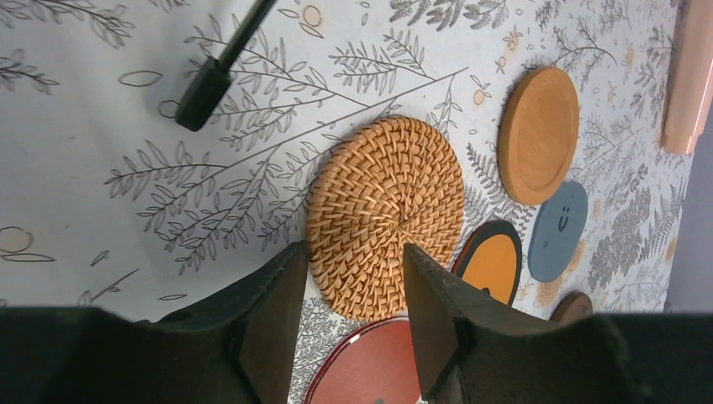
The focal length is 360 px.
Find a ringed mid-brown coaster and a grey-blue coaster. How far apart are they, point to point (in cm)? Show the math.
Ringed mid-brown coaster: at (387, 195), depth: about 16.6 cm
Grey-blue coaster: at (560, 220), depth: about 28.7 cm
Difference in the image plane: about 14.9 cm
Depth difference = 28.7 - 16.6 = 12.1 cm
Distance = sqrt(difference in the image plane^2 + depth difference^2) = sqrt(14.9^2 + 12.1^2) = 19.2 cm
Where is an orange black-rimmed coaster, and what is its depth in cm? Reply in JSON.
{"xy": [488, 263], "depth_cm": 23.7}
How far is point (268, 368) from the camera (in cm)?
8.9
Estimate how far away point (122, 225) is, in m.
0.112
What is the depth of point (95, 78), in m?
0.101
